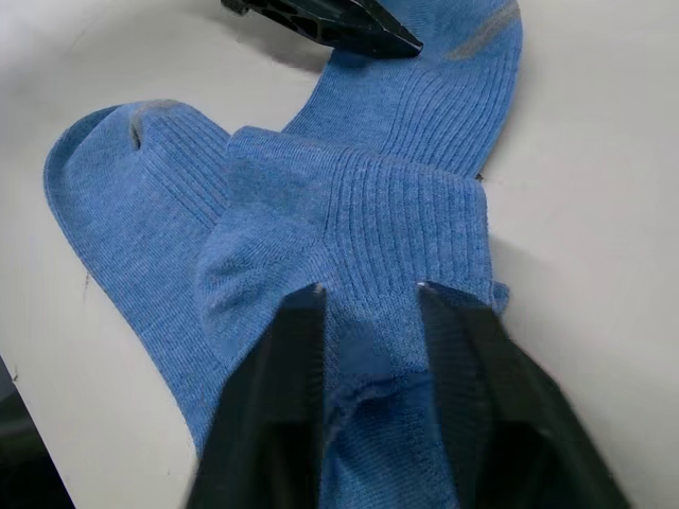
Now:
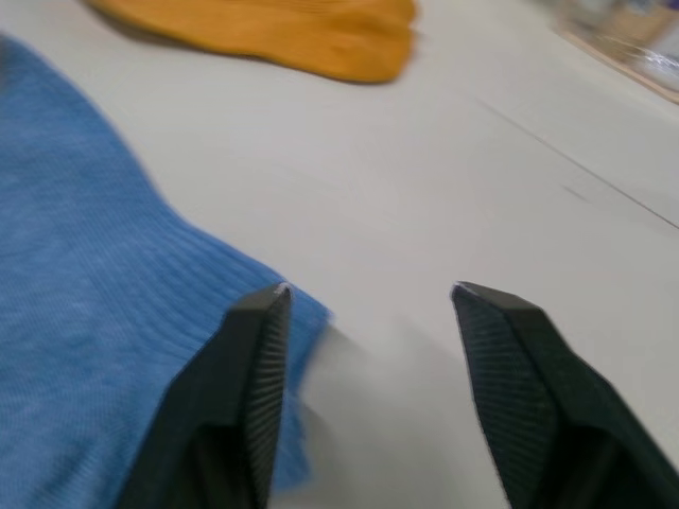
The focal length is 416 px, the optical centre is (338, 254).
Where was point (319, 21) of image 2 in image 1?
out of view
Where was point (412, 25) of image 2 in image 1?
out of view
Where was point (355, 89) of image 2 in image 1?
out of view
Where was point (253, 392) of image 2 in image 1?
on the gripper
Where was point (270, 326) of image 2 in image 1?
on the gripper
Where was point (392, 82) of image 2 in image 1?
out of view
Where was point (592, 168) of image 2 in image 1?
out of view
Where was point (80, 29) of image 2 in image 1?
out of view
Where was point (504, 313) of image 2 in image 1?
on the gripper
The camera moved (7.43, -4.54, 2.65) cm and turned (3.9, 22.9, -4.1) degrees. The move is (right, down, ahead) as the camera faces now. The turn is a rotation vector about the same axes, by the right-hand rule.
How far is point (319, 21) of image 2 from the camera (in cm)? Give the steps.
In image 1: out of view, so can't triangulate
Depth by eye ≈ 23.3 cm
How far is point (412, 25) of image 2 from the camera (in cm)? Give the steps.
In image 1: out of view, so can't triangulate
Depth by eye ≈ 25.4 cm
